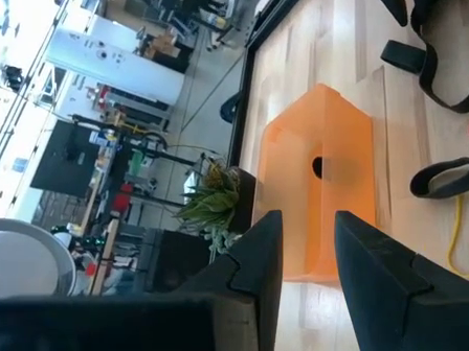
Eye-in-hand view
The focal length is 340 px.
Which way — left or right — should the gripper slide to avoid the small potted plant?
right
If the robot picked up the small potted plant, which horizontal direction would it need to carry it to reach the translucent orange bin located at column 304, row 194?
right
